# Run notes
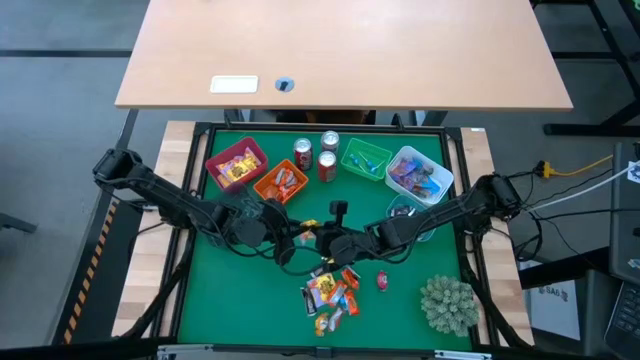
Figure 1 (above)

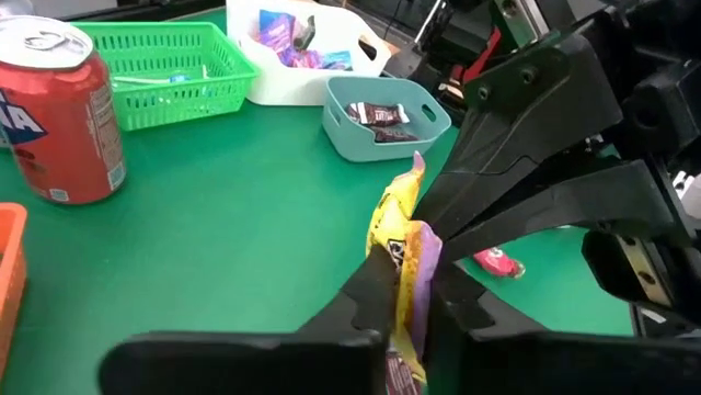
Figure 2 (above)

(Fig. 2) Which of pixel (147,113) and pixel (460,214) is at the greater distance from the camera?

Pixel (147,113)

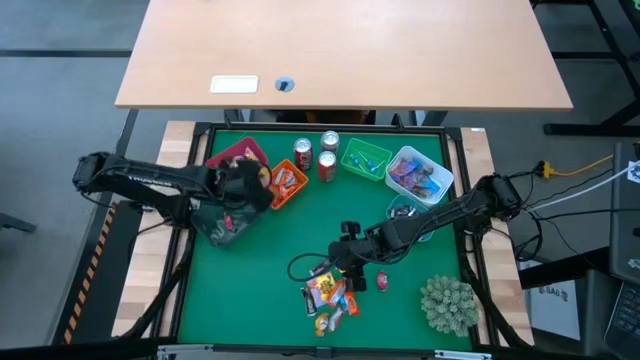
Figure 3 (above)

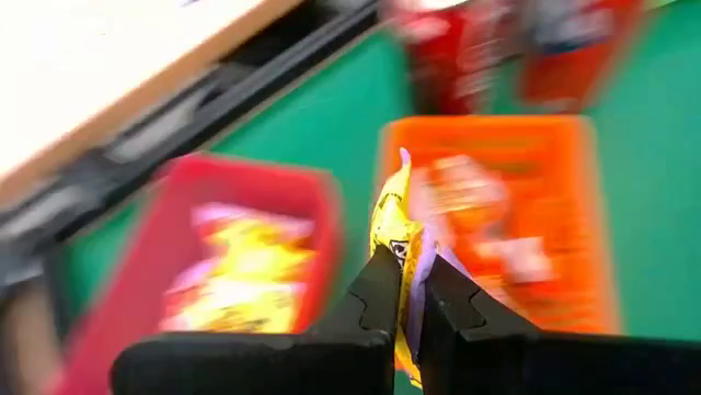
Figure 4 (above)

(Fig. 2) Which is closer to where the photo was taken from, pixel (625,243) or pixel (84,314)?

Pixel (625,243)

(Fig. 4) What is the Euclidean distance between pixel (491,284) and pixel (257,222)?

About 6.4 in

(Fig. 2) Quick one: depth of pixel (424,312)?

About 3.1 in

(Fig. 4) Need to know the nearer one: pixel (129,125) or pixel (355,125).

Pixel (355,125)

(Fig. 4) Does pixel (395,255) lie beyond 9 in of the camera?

No

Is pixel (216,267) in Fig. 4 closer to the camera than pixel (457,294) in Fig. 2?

No

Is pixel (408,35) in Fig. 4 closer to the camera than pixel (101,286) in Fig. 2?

Yes

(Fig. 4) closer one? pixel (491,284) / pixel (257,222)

Pixel (491,284)

